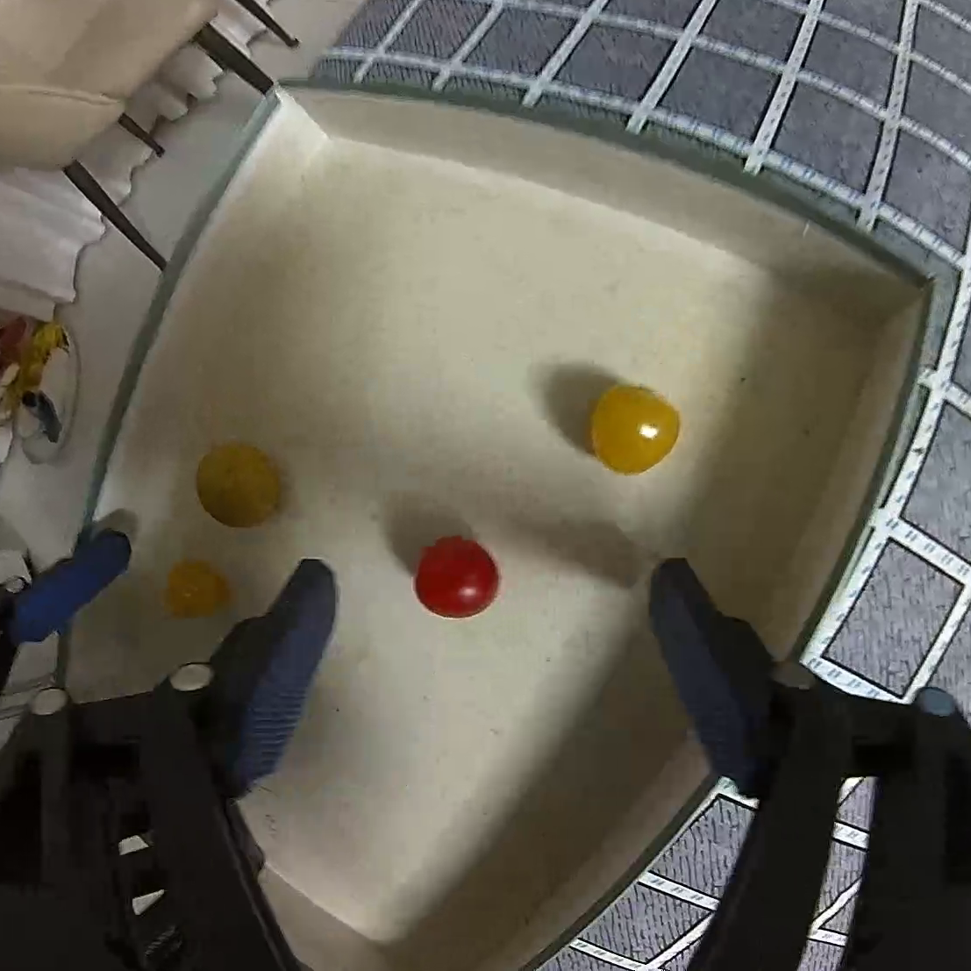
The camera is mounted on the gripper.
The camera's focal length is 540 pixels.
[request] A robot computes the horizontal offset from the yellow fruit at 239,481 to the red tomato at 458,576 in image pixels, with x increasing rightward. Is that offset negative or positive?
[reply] positive
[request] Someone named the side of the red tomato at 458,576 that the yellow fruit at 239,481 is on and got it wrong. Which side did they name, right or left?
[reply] right
